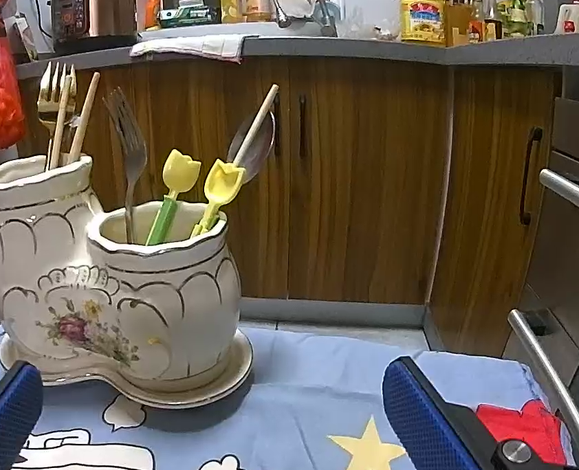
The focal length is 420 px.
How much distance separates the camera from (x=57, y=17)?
3.225ft

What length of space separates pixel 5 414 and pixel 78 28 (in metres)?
1.24

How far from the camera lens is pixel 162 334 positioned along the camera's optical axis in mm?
213

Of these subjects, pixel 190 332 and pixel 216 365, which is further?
pixel 216 365

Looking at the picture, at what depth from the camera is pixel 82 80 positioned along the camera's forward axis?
97.7cm

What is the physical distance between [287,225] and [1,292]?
0.93 meters

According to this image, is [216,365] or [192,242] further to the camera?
[216,365]

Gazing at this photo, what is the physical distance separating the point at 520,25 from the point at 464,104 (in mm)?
511

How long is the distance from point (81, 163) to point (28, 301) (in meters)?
0.09

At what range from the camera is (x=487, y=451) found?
7.1 cm

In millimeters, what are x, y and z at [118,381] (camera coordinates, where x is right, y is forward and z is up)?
(-105, 240, -93)

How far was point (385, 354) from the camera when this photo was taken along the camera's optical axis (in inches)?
12.11

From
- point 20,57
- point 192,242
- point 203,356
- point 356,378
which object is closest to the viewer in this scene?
point 192,242

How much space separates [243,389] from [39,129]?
109.8 centimetres

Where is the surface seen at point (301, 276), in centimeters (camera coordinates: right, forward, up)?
(3.4, 117.7, -11.5)

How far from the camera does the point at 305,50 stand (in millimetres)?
930

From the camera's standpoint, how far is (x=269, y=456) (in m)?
0.22

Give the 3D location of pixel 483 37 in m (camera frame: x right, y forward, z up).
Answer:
(0.618, 1.096, 0.591)

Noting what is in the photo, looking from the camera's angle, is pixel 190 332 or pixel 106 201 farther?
pixel 106 201

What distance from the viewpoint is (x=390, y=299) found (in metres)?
1.19

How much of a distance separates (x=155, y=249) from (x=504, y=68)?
72.4 cm

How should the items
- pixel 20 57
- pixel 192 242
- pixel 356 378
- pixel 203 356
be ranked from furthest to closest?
pixel 20 57
pixel 356 378
pixel 203 356
pixel 192 242

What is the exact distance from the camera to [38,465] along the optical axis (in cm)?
18.9
